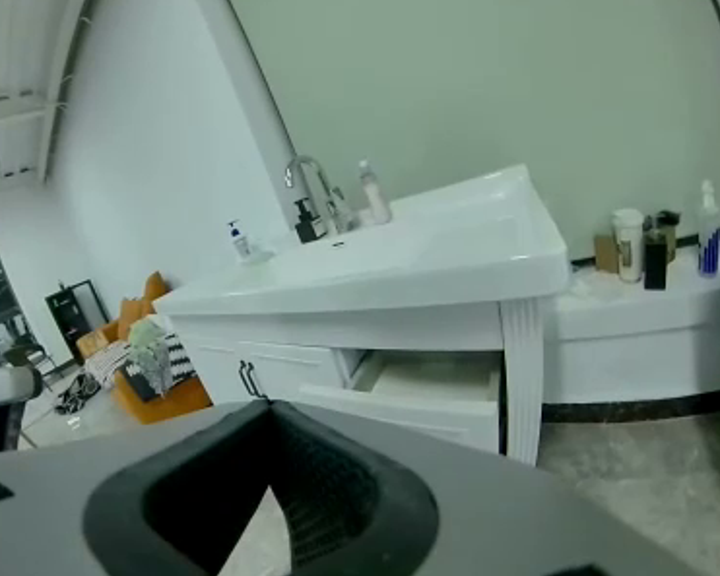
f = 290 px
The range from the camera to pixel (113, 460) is 5.6 cm.
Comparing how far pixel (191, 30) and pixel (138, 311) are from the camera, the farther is pixel (138, 311).
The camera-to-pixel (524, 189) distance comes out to 61.9 cm.
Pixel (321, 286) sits 44.0 cm from the camera.
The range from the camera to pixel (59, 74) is 115.1 cm.
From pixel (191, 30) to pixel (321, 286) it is 125.1 cm.
